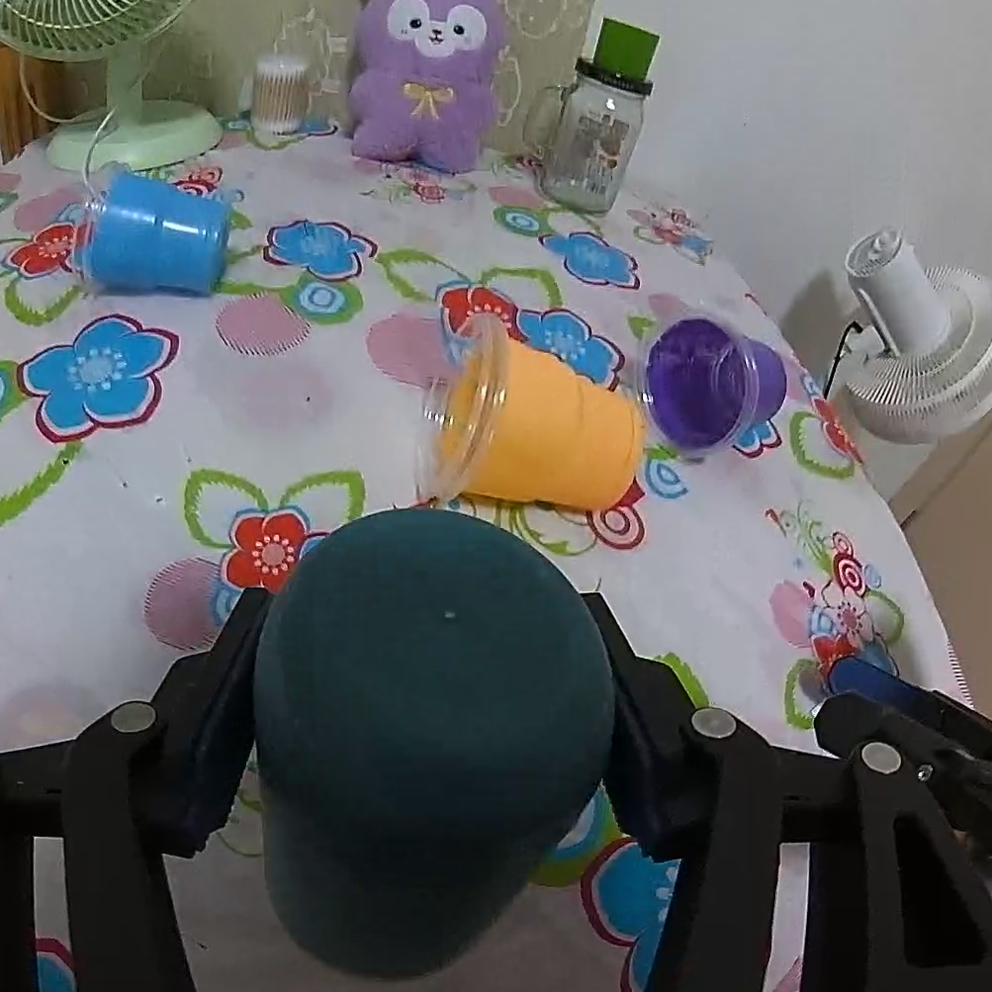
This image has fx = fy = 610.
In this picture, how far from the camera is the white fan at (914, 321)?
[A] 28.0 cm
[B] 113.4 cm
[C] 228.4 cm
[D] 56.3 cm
D
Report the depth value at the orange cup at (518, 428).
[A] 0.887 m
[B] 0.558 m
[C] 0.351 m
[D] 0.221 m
D
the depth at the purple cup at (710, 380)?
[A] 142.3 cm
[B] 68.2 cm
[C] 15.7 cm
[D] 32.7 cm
D
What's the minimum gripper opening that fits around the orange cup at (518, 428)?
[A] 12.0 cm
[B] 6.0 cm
B
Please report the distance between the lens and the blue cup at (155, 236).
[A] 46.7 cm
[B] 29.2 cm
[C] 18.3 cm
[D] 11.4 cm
B
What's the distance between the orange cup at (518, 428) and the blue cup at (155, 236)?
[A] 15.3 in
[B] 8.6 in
B
